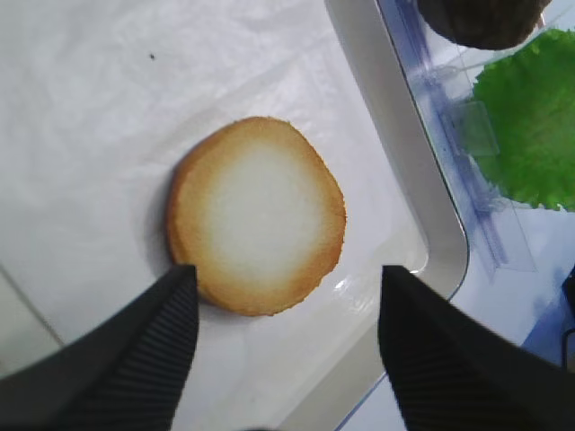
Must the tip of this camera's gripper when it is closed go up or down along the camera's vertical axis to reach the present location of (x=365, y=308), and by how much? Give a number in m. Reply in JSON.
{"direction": "down", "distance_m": 0.043}

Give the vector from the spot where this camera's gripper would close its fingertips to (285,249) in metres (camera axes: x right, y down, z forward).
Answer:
(-0.003, 0.000, 0.104)

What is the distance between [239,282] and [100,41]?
0.122 meters

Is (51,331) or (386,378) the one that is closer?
(51,331)

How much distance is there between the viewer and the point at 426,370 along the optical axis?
3.43 inches

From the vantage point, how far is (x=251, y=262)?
0.704 feet

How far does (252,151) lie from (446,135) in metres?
0.163

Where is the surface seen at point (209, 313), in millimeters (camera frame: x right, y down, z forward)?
(-39, 59, 218)

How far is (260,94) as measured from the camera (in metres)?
0.229

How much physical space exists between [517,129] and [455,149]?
1.58 inches

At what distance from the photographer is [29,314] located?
176mm

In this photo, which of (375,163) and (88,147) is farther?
(375,163)

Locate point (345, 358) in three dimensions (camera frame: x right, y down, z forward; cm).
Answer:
(3.4, 9.9, 26.6)

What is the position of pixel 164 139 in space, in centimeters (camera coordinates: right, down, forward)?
(-5.7, -2.5, 20.2)

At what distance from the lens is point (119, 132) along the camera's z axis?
7.55 inches

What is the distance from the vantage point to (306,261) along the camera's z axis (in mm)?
231

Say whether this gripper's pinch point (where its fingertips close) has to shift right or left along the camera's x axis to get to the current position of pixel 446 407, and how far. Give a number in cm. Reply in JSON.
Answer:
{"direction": "right", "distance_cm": 2.6}

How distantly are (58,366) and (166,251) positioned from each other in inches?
5.40

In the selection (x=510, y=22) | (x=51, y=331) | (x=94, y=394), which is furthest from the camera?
(x=510, y=22)

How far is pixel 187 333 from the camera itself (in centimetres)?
10.8

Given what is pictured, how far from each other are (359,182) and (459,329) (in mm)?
189

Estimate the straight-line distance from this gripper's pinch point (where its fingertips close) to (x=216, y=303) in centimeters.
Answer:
9.4

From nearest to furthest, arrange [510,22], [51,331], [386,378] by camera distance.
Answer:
[51,331], [510,22], [386,378]

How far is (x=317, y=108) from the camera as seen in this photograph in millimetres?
249

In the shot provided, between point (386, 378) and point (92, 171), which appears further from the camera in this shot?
point (386, 378)

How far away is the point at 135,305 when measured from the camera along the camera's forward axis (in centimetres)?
9.3
